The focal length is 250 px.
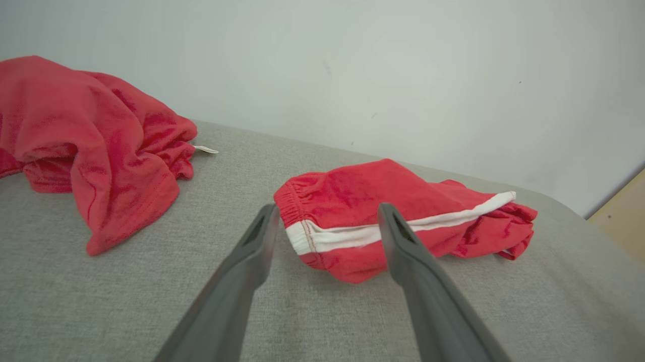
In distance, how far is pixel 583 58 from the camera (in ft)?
2.180

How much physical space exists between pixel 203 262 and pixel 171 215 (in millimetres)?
52

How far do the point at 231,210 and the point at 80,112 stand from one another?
120mm

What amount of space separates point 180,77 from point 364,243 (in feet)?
1.837

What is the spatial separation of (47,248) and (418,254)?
21.7cm

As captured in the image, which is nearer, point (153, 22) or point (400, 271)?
point (400, 271)

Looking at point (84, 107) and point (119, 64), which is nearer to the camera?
point (84, 107)

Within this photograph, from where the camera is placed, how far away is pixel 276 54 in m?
0.528

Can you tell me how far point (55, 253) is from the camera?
148 millimetres

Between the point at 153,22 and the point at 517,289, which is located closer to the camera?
the point at 517,289

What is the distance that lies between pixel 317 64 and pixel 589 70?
2.716ft

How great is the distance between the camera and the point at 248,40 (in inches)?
19.83

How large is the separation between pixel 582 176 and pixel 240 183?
54.02 inches

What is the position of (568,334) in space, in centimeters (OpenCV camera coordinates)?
(22.5, 14.1, 21.6)

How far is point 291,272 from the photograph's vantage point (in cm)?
18.1

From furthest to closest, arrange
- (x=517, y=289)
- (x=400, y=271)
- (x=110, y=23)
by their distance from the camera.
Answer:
(x=110, y=23)
(x=517, y=289)
(x=400, y=271)

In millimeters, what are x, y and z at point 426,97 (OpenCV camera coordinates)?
(279, -223, 652)

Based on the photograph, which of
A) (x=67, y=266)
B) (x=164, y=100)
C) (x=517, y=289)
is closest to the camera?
(x=67, y=266)

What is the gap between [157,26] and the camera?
0.463 m

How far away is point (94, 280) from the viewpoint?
14.3 centimetres

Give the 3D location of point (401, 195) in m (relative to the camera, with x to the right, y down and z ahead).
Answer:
(0.058, 0.010, 0.183)

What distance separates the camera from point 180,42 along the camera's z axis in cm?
48.6

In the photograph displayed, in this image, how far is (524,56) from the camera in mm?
631
